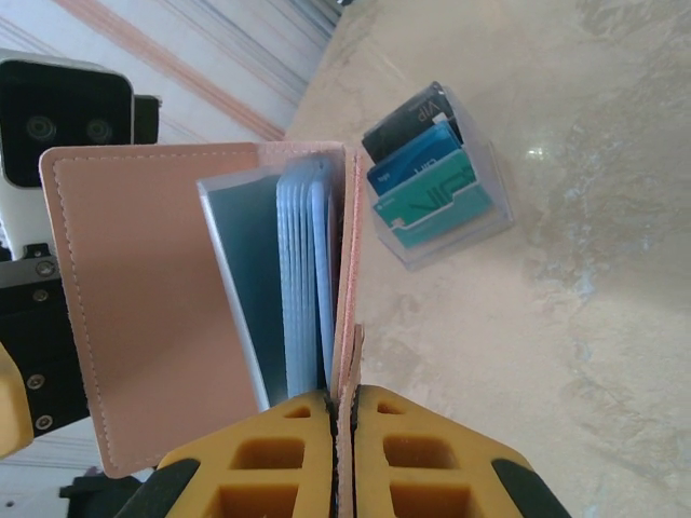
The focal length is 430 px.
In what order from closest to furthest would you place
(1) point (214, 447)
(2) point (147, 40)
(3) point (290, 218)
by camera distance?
(1) point (214, 447)
(3) point (290, 218)
(2) point (147, 40)

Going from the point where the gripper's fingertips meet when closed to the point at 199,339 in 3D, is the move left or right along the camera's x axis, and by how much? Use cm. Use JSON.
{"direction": "left", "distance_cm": 4.8}

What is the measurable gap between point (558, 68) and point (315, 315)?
0.376 metres

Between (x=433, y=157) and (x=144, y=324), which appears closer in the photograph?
(x=144, y=324)

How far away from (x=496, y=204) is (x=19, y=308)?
12.03 inches

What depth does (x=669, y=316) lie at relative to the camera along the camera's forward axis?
0.791 ft

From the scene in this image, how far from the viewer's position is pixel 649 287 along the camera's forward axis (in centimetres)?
25.4

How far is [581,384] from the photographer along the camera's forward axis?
26.1 cm

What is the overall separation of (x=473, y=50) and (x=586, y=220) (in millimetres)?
254

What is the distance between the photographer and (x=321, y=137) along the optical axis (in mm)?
625

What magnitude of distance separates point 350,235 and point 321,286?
0.012m

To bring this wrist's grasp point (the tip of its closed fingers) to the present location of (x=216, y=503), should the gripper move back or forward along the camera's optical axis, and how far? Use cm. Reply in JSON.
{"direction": "back", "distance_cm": 3.8}

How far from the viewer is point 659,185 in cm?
27.2

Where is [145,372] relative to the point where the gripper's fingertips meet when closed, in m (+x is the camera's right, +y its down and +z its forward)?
(-0.064, 0.003, 0.041)

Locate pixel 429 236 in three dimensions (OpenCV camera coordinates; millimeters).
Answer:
(77, -18, 382)

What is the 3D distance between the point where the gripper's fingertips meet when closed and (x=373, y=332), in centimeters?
31.3

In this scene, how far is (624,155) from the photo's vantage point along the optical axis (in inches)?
11.59

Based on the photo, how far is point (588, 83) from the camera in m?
0.336

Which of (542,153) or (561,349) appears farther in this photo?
(542,153)

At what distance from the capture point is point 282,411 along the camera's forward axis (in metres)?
0.079

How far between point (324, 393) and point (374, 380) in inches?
12.03

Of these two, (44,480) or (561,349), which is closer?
(561,349)

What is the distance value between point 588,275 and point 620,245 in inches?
1.06

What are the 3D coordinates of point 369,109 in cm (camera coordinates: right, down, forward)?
(3.5, -19.3, 55.8)

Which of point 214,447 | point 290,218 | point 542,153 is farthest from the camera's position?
point 542,153

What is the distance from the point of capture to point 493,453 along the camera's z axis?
64 millimetres

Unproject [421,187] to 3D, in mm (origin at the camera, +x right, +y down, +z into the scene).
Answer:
(66, -58, 359)
